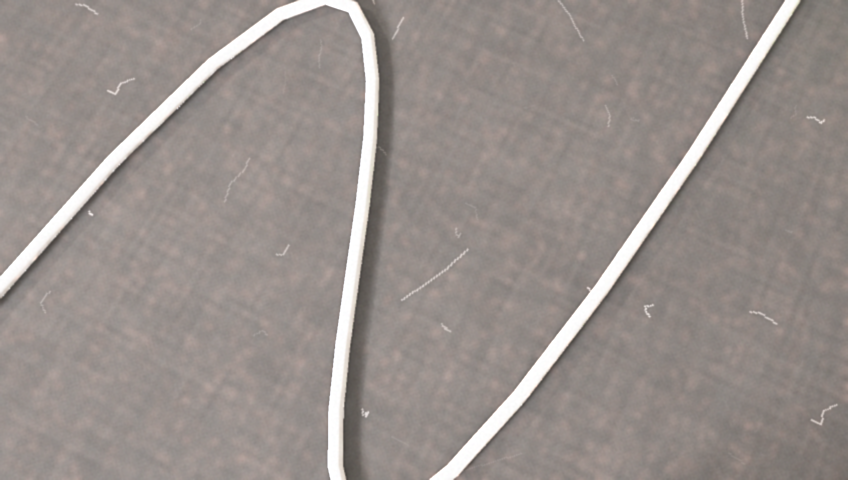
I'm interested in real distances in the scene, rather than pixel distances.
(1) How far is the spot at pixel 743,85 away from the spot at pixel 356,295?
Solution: The straight-line distance between the spot at pixel 743,85 and the spot at pixel 356,295 is 153 millimeters.
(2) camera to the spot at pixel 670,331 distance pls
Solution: From the viewpoint of this photo, the spot at pixel 670,331 is 321 millimeters away.
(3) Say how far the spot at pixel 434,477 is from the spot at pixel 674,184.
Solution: As the crow flies, the spot at pixel 434,477 to the spot at pixel 674,184 is 125 millimeters.
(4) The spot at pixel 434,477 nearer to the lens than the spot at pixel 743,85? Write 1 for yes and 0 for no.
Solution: 1
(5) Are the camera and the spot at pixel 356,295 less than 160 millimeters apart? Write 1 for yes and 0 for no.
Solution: 0
